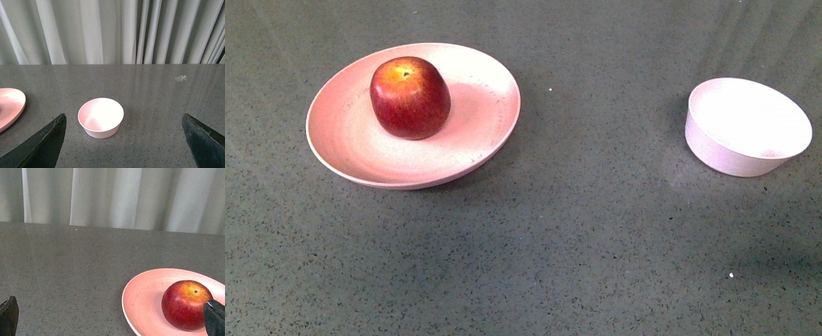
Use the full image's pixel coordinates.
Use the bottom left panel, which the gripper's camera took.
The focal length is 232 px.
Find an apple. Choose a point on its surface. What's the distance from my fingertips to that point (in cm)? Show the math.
Where the fingertips would meet: at (107, 306), depth ≈ 10.2 cm
Apple: at (184, 303), depth ≈ 35.0 cm
Forward = object depth - fingertip depth = 35.0 - 10.2 = 24.8 cm
Right of the fingertips ≈ 13.9 cm
Down from the fingertips ≈ 4.9 cm
Distance = √(forward² + right² + down²) = √(24.8² + 13.9² + 4.9²) = 28.8 cm
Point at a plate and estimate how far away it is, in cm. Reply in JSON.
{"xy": [148, 300], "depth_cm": 44.5}
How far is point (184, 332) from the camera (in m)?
0.38
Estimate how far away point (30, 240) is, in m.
0.67
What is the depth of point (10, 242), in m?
0.66
